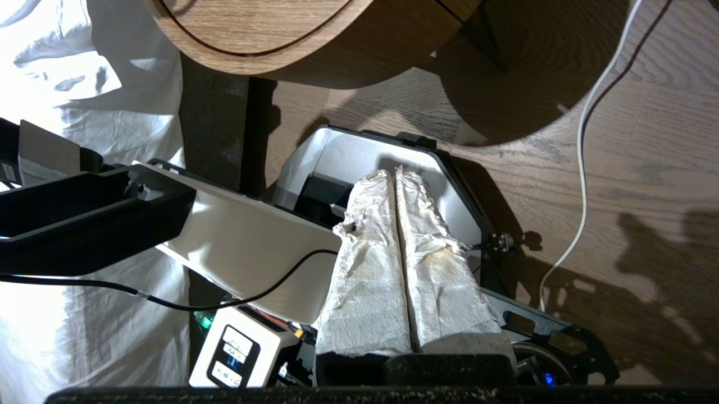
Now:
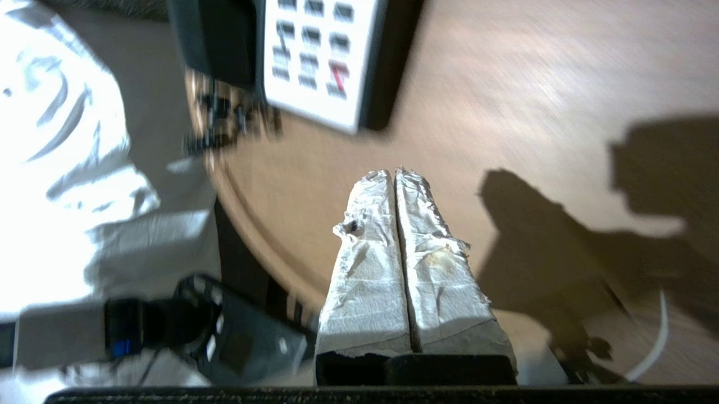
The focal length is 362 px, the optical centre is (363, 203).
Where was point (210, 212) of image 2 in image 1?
[175, 117]
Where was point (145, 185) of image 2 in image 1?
[106, 66]
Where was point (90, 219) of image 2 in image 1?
[57, 97]
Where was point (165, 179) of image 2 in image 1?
[128, 69]
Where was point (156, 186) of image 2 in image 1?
[118, 73]
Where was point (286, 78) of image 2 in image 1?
out of view
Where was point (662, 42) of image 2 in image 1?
out of view
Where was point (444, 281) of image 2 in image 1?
on the gripper
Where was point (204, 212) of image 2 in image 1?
[169, 116]
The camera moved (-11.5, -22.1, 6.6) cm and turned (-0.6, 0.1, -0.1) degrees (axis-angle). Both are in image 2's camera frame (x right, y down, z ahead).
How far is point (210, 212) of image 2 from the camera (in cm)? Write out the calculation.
In image 1: (175, 117)
Lens distortion: small
Without the rotation = (175, 117) rotated by (0.6, -0.1, 0.1) degrees = (174, 113)
Disparity in y = 113 - 212 = -99 px
Pixels from centre = 113 - 203 = -90 px
Depth = (focal length * move down - pixels from centre * move ahead) / disparity = (362 * (-22.1) - (-90) * 6.6) / (-99) = (-8000.2 - (-594)) / (-99) = -7406.2 / (-99) = 74.8 cm
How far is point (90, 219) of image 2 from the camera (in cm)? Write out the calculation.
In image 1: (57, 97)
Lens distortion: too large to triangulate
Estimated depth: about 55.3 cm
